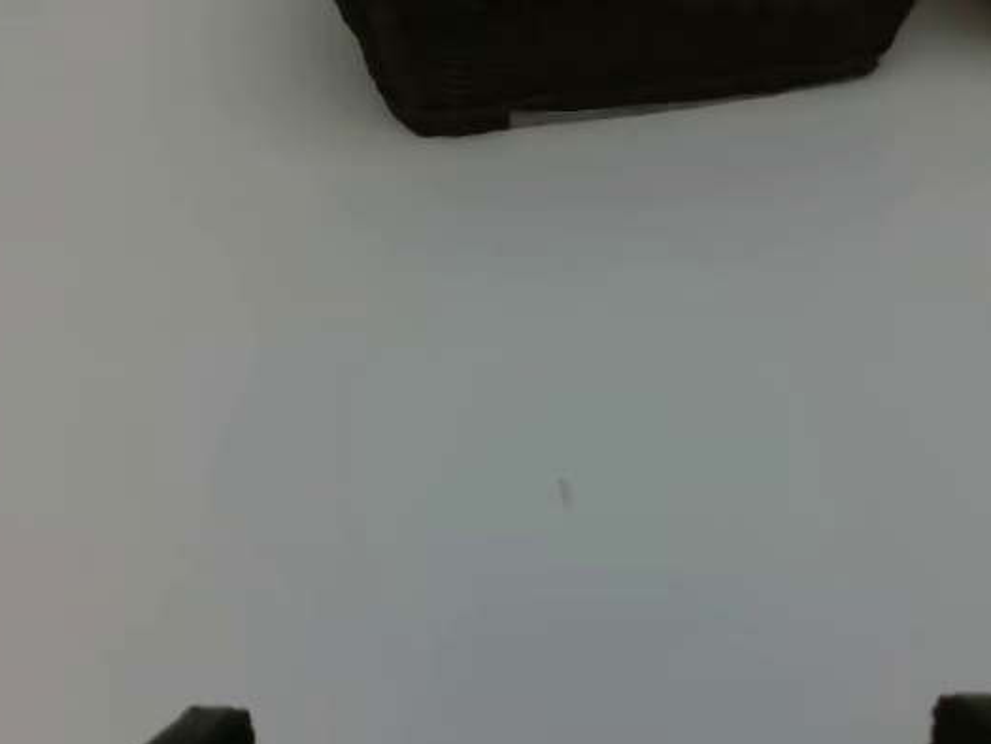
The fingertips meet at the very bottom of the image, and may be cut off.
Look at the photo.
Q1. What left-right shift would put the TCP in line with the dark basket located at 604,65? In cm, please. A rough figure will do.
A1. 2 cm to the right.

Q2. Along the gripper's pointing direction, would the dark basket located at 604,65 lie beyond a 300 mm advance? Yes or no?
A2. Yes.

